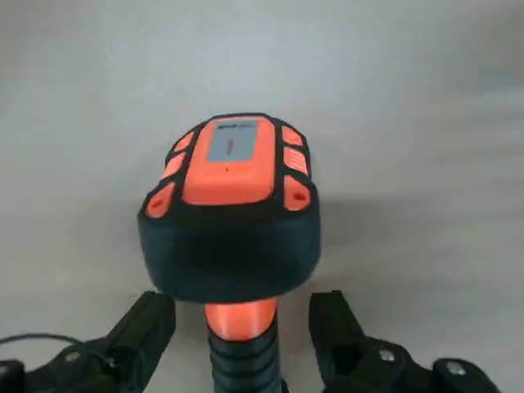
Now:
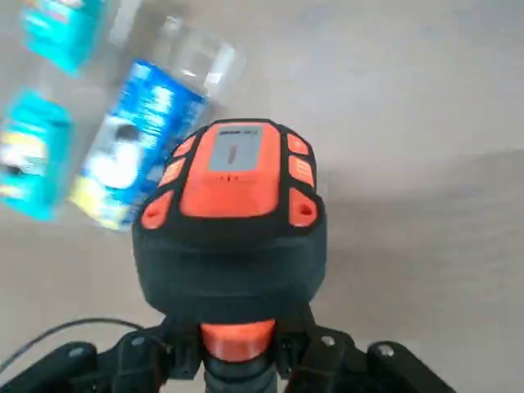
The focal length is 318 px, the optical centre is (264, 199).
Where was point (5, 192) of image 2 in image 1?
out of view
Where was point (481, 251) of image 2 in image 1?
[504, 204]
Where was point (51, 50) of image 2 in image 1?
out of view
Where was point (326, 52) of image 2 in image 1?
out of view
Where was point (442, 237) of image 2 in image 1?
[440, 175]
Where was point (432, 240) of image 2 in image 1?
[422, 179]
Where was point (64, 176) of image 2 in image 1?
out of view
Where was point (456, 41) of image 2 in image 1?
out of view
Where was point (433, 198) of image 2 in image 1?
[430, 93]
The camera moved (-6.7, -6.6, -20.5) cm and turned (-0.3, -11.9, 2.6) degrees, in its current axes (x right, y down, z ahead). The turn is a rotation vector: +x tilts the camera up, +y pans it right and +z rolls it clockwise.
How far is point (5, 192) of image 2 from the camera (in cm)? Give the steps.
Same point in image 1: out of view, so can't triangulate
Depth ≈ 32.4 cm
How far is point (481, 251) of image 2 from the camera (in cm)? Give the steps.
Same point in image 1: (504, 204)
Lens distortion: small
Without the rotation = (504, 204) rotated by (0.3, 11.9, -2.6) degrees = (629, 188)
Disparity in x = 629 - 481 = 148 px
Pixels from centre = 629 - 264 = 365 px
Depth = (focal length × move right - pixels from centre × move ahead) / disparity = (318 × (-6.7) - 365 × (-20.5)) / 148 = (-2130.6 - (-7482.5)) / 148 = 5351.9 / 148 = 36.2 cm
